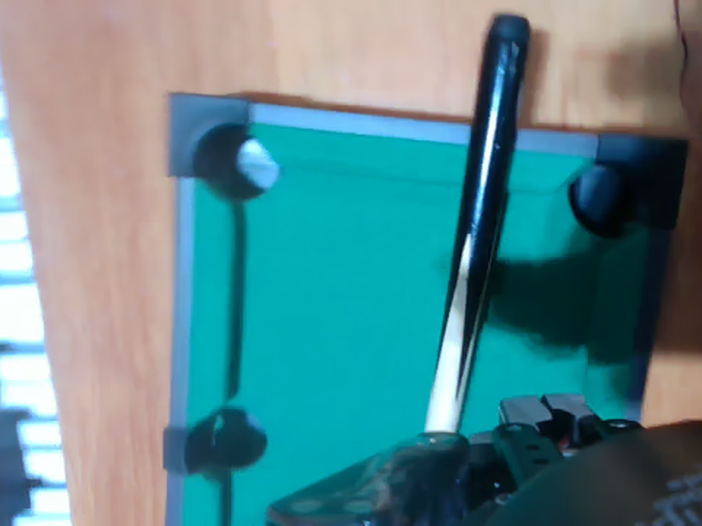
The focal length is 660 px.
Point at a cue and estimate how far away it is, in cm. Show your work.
Location: (492, 146)
Opposite edges: (458, 221), (500, 227)
Span in pixels = √((500 − 458)² + (227 − 221)²) = 42 px
Real span ≈ 1.9 cm
Depth = focal length × real span / span in pixels = 660 × 1.9 / 42 = 29.9 cm
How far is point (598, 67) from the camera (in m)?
0.358
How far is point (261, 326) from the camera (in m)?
0.339
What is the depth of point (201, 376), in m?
0.330
